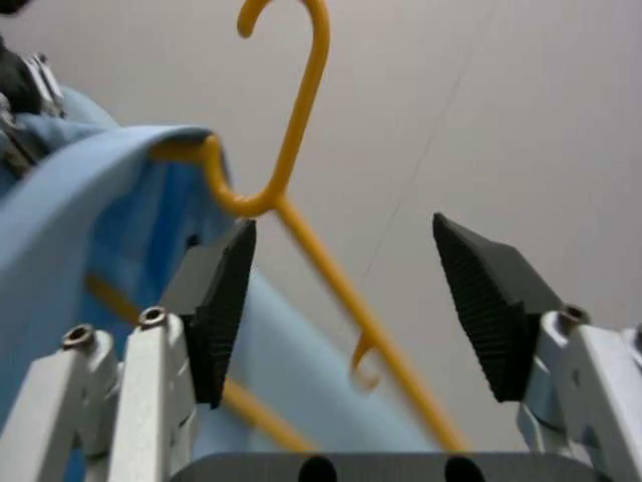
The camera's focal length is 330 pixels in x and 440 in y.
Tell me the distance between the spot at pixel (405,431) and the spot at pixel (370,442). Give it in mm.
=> 89 millimeters.
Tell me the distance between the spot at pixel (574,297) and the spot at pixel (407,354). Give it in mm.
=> 281 millimeters.
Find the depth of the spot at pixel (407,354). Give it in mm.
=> 622 millimeters.
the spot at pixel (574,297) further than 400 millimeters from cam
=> Yes.
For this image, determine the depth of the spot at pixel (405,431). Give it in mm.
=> 579 millimeters.
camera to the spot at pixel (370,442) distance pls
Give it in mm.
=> 526 millimeters.
